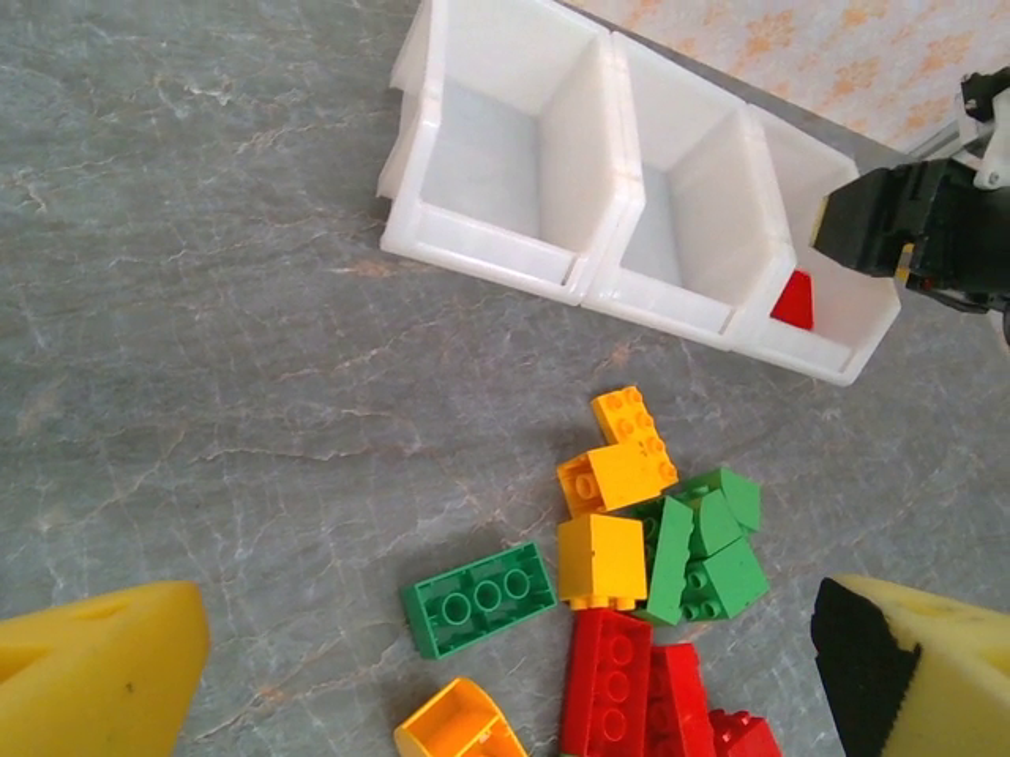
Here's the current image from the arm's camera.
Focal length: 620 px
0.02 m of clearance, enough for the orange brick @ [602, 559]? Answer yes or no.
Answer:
No.
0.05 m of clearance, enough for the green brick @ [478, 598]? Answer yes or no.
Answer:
Yes.
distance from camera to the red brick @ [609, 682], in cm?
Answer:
About 29.1 cm from the camera.
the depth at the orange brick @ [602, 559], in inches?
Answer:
Somewhere near 11.7 in.
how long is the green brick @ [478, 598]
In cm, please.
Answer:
Estimated 6.7 cm.
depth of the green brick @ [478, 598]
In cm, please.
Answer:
The depth is 28.3 cm.
